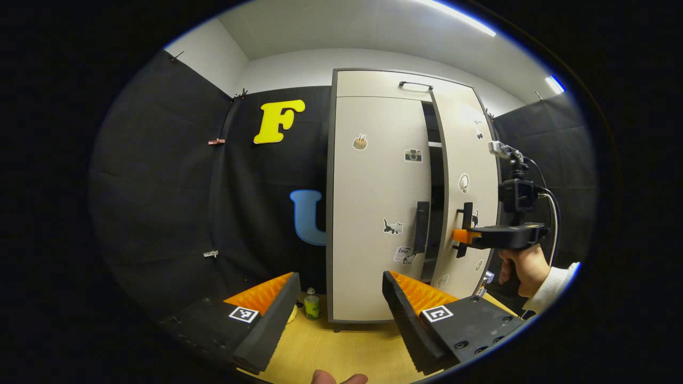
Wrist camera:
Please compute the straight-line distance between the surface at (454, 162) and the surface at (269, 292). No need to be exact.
498 millimetres
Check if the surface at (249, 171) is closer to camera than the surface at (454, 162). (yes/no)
No
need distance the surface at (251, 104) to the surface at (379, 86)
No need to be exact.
803 millimetres
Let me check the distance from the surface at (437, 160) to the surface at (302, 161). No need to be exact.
611 millimetres
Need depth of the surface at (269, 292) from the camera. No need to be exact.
102 millimetres
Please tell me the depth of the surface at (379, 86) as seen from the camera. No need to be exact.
414 millimetres
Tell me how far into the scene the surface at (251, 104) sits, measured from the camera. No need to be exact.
799 millimetres
